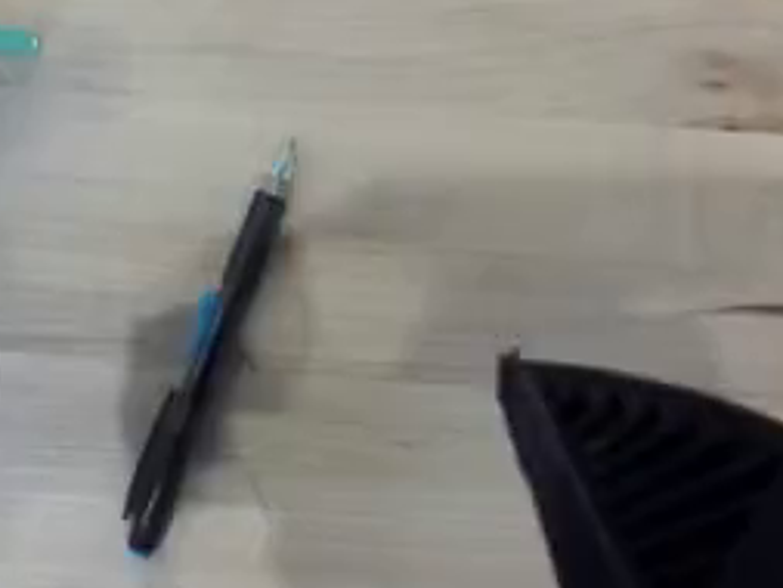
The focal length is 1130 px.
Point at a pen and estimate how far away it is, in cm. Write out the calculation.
Location: (227, 301)
Edge pixels: (132, 548), (287, 141)
Size in the image = sqrt((287 - 132)^2 + (548 - 141)^2) = 436 px
True size: about 14.6 cm
Distance = focal length * true size / size in the image = 1130 * 14.6 / 436 = 37.8 cm
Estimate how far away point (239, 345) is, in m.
0.385
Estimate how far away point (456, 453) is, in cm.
38.1
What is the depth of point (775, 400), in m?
0.375
